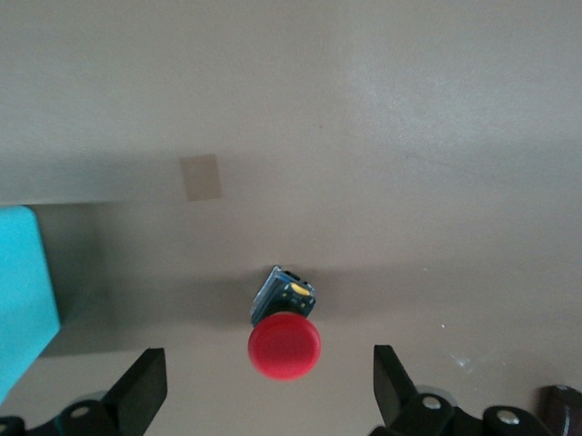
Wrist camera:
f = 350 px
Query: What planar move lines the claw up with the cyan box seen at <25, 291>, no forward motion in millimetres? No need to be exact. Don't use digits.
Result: left: one hundred fifty-three millimetres / up: sixteen millimetres
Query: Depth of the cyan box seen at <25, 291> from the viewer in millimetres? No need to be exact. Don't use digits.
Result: two hundred twelve millimetres
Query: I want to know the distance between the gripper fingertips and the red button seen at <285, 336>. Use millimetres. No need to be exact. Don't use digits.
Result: eighteen millimetres
